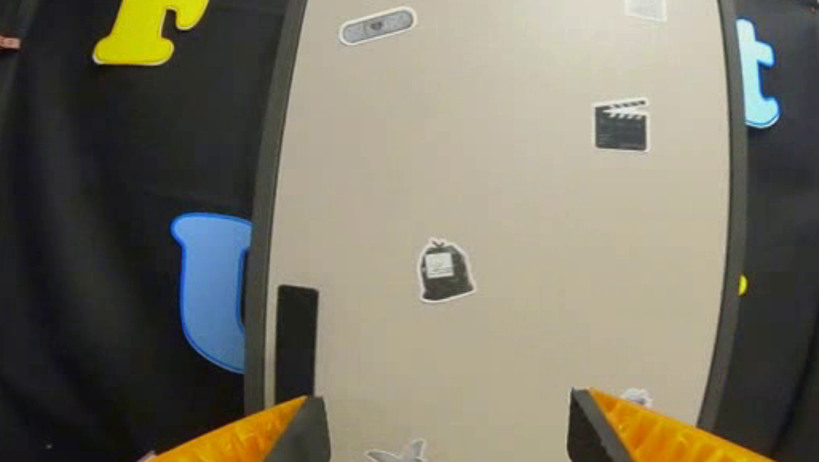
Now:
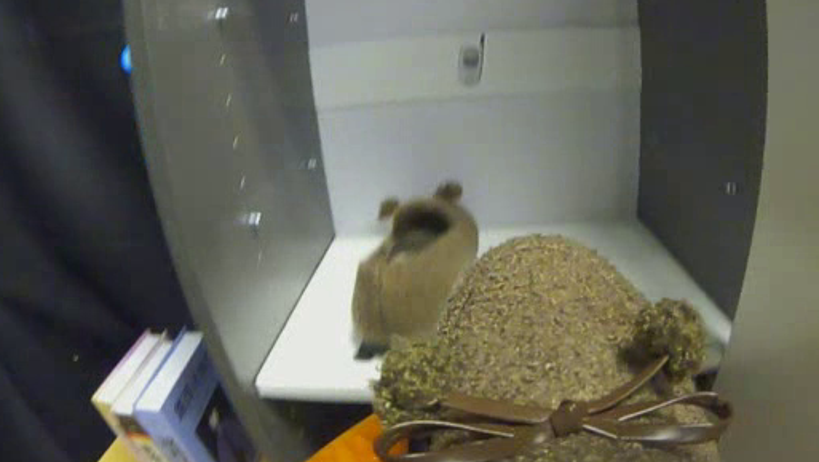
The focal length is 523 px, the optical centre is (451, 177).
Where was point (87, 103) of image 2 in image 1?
[129, 249]
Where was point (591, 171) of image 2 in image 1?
hidden
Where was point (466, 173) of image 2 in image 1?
hidden
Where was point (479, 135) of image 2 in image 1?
hidden
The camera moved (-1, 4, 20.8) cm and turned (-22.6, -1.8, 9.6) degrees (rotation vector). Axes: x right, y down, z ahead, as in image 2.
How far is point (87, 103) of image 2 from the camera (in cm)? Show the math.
Match in image 1: (129, 249)
Lens distortion: too large to triangulate
Depth ~ 63.2 cm
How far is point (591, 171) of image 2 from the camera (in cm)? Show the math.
Match in image 1: hidden, so can't triangulate
Depth ~ 59.6 cm
